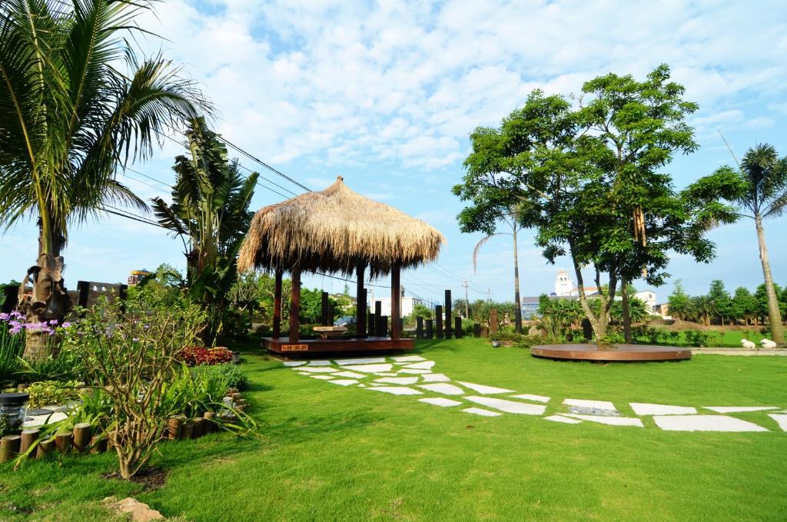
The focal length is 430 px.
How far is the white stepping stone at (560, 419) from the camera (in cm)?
422.3
